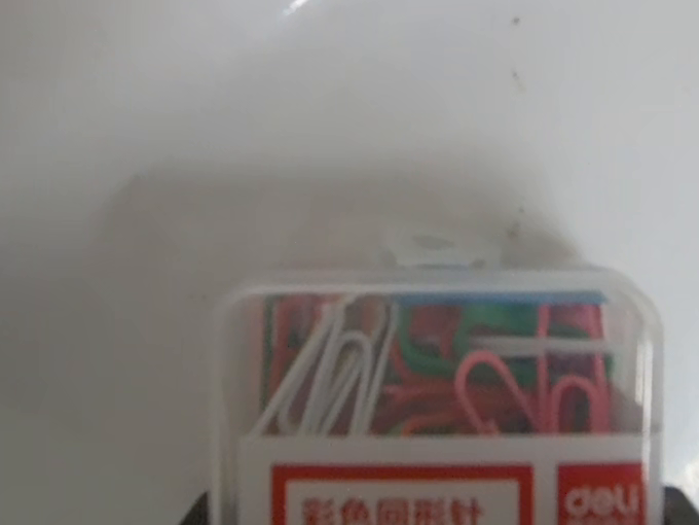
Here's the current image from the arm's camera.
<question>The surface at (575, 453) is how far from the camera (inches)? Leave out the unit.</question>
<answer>3.0</answer>
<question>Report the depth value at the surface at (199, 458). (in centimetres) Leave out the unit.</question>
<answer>10.9</answer>
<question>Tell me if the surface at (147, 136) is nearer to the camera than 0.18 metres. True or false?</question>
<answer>true</answer>
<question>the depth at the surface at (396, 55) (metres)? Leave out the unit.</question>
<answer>0.092</answer>
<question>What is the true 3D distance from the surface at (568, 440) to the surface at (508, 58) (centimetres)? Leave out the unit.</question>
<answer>4.6</answer>
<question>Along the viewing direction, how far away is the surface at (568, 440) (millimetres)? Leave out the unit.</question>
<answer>77</answer>
